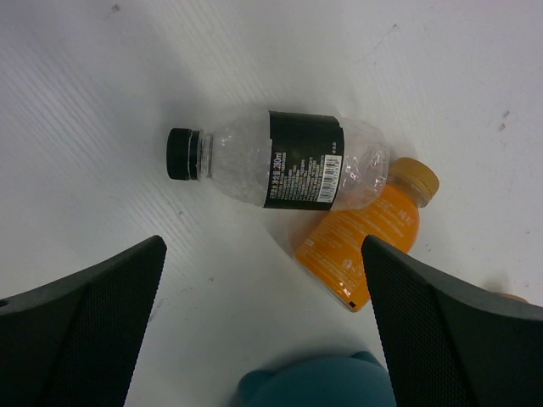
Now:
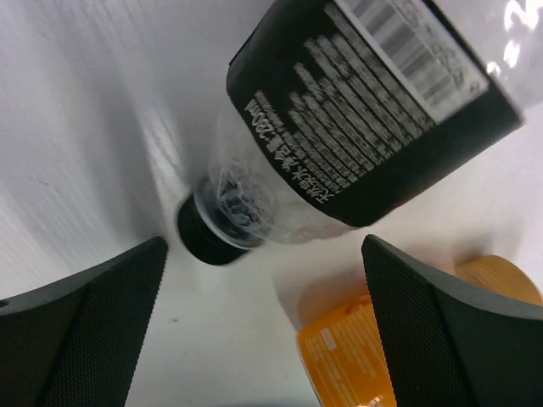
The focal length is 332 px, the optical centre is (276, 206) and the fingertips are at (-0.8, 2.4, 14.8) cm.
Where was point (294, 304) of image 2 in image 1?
[286, 238]
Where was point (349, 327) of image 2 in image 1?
[319, 230]
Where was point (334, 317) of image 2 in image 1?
[311, 232]
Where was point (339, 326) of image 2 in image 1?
[313, 233]
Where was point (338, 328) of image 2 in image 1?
[313, 234]
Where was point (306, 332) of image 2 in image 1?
[297, 248]
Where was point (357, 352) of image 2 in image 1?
[326, 238]
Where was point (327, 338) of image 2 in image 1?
[308, 242]
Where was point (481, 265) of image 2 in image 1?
[400, 167]
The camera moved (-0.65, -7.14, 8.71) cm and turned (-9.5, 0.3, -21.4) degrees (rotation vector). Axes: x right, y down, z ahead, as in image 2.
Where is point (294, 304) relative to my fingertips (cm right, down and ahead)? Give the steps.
Same point in image 1: (286, 238)
Lens distortion: small
With the camera's turn undone = (286, 238) rotated by (9.5, -0.3, 21.4) degrees = (282, 185)
Parallax in y = 185 − 304 = -119 px
Pixels from centre = 185 − 206 = -21 px
Depth = (focal length × move down − pixels from centre × move ahead) / parallax = (332 × (-7.14) − (-21) × 8.71) / (-119) = (-2370.48 − (-182.91)) / (-119) = -2187.57 / (-119) = 18.4 cm
Right of the camera = (x − centre x) × depth / focal length = (294 − 276) × 18.4 / 332 = 1.0 cm
Down from the camera = (y − centre y) × depth / focal length = (304 − 206) × 18.4 / 332 = 5.4 cm
Offset = (right, down, depth) − fingertips = (1.0, 5.4, 18.4) − (-0.8, 2.4, 14.8) = (1.8, 3.0, 3.6) cm
Is that point where the fingertips would close? no
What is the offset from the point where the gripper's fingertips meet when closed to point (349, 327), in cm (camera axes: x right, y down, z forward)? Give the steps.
Same point in image 1: (319, 230)
Lens distortion: small
With the camera's turn undone = (319, 230) rotated by (9.5, -0.3, 21.4) degrees = (316, 190)
Parallax in y = 190 − 327 = -137 px
Pixels from centre = 190 − 206 = -16 px
Depth = (focal length × move down − pixels from centre × move ahead) / parallax = (332 × (-7.14) − (-16) × 8.71) / (-137) = (-2370.48 − (-139.36)) / (-137) = -2231.12 / (-137) = 16.3 cm
Right of the camera = (x − centre x) × depth / focal length = (349 − 276) × 16.3 / 332 = 3.6 cm
Down from the camera = (y − centre y) × depth / focal length = (327 − 206) × 16.3 / 332 = 5.9 cm
Offset = (right, down, depth) − fingertips = (3.6, 5.9, 16.3) − (-0.8, 2.4, 14.8) = (4.4, 3.5, 1.5) cm
Is that point where the fingertips would close? no
